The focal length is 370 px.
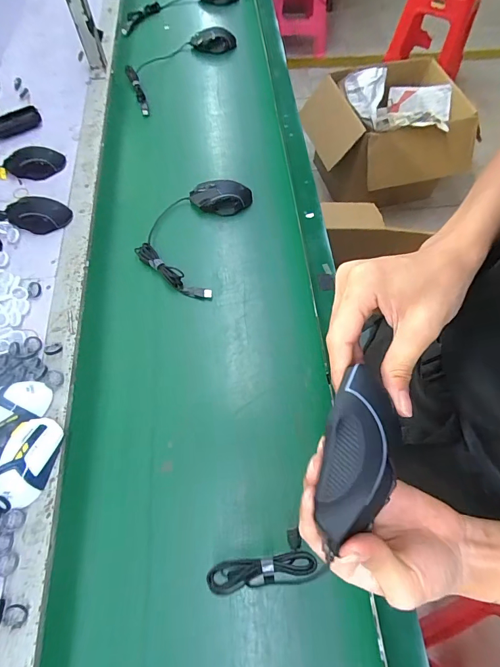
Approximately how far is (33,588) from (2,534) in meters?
0.079

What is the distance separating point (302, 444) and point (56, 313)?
462 mm

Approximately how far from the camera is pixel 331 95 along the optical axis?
4.721ft

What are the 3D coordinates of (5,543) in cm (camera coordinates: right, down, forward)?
(-31.3, 27.0, 47.3)

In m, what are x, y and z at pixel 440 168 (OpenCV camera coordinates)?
(0.743, -0.639, 1.430)

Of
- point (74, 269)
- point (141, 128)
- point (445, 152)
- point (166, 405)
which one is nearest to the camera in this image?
point (166, 405)

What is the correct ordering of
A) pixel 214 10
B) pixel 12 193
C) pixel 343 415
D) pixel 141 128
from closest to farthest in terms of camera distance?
pixel 343 415 → pixel 12 193 → pixel 141 128 → pixel 214 10

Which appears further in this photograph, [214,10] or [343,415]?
[214,10]

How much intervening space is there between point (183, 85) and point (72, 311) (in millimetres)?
643

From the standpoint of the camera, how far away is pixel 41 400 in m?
0.552

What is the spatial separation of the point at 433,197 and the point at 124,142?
139.9 centimetres

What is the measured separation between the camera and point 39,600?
450 millimetres

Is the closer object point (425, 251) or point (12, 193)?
point (425, 251)

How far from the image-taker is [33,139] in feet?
2.659

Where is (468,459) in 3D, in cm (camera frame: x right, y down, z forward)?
(19.4, 11.2, 32.0)

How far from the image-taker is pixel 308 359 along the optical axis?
0.596 meters

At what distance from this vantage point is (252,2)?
112.1 cm

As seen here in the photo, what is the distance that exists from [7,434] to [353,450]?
50.5cm

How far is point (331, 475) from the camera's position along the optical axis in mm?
216

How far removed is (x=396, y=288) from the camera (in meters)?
0.238

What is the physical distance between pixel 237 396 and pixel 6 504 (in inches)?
13.42

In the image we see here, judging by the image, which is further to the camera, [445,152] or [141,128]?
[445,152]

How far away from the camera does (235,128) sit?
872 mm
